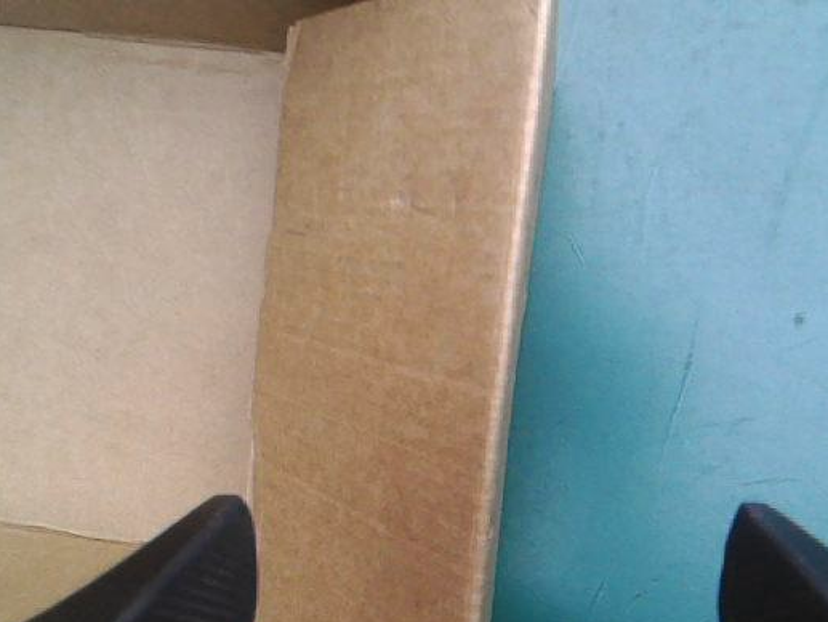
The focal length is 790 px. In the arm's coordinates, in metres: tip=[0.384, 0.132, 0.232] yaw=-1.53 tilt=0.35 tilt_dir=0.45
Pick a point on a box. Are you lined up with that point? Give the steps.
Box: at (249, 252)
Where the gripper would land: (543, 422)
Error right in the picture ≈ -0.102 m
Error up in the picture ≈ 0.056 m
Picture right, in the arm's axes = (cos(yaw), sin(yaw)) = (cos(-1.53), sin(-1.53)) = (0.041, -0.999)
Picture up, in the arm's axes = (-sin(yaw), cos(yaw)) = (0.999, 0.041)
Move = error right · picture right + error up · picture up = -0.102 · (0.041, -0.999) + 0.056 · (0.999, 0.041) = (0.052, 0.104) m
Goal = tip + move = (0.384, 0.132) + (0.052, 0.104) = (0.436, 0.236) m
Length of the move = √(0.052² + 0.104²) = 0.116 m
Lined up (within 0.02 m)? 0.116 ≥ 0.02, so no
